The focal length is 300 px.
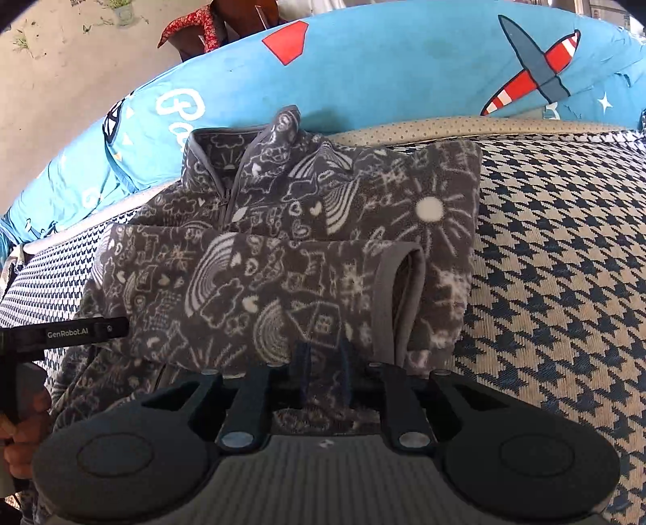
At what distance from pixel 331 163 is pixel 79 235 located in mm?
541

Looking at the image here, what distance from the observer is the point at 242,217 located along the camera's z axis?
26.6 cm

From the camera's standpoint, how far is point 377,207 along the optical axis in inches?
7.88

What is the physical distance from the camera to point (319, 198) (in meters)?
0.23

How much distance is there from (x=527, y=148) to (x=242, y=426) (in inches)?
13.37

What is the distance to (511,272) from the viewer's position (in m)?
0.17

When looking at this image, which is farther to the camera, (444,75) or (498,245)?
(444,75)

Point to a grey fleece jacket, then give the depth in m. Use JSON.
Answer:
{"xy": [306, 210], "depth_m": 0.229}

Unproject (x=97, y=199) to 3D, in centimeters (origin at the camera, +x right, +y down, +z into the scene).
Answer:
(-44.5, -15.8, 44.7)

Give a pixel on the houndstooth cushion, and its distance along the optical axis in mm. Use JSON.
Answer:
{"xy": [565, 282], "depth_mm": 149}

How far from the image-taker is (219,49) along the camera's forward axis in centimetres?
30.0

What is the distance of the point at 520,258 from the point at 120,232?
0.37m

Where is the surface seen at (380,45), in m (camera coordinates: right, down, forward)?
(0.062, -0.267, 0.260)

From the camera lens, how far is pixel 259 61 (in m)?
0.29

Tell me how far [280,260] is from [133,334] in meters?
0.14

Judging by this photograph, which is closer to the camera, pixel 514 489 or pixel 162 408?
pixel 514 489

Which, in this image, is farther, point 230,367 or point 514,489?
point 230,367

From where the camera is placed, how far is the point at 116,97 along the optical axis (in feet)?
3.64

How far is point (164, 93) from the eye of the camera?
327 millimetres
